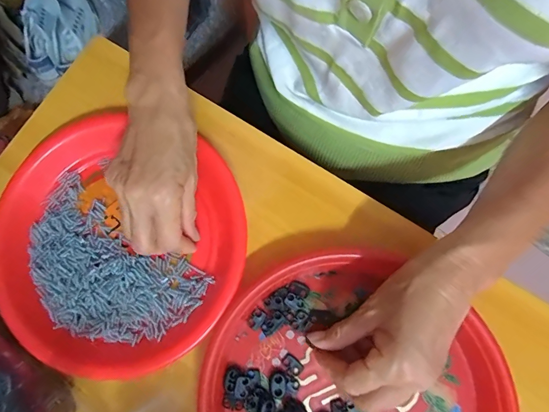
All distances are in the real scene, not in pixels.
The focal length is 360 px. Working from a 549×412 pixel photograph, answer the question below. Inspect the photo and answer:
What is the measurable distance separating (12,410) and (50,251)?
5.27 inches

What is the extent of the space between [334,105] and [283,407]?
0.870 feet

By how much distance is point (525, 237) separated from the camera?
10.81 inches

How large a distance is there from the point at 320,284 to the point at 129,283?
0.172 m

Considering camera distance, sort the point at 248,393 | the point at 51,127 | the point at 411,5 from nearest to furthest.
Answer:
1. the point at 411,5
2. the point at 248,393
3. the point at 51,127

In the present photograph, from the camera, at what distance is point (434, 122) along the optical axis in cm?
33.1

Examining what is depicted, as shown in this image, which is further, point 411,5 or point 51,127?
point 51,127

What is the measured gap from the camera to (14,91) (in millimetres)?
792

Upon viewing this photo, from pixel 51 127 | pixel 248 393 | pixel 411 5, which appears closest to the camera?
pixel 411 5

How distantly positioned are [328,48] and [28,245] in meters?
0.322

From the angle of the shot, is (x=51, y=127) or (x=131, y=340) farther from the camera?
(x=51, y=127)

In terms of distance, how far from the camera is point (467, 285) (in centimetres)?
26.0

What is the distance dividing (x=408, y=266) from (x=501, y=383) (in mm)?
130

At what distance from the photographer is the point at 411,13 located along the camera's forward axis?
0.712 feet

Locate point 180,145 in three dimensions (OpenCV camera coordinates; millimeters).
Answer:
(-73, -46, 273)

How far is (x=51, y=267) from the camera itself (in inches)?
12.49

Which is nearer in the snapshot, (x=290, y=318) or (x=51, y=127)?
(x=290, y=318)

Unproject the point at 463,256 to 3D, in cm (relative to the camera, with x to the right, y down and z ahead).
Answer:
(12.9, 3.5, 26.2)

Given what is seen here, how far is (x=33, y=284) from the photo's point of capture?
1.040ft

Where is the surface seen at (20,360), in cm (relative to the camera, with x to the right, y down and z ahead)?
(-21.8, 13.3, 29.3)

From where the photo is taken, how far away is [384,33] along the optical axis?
0.243m

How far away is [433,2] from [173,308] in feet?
0.954

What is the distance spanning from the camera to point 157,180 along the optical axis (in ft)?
0.848
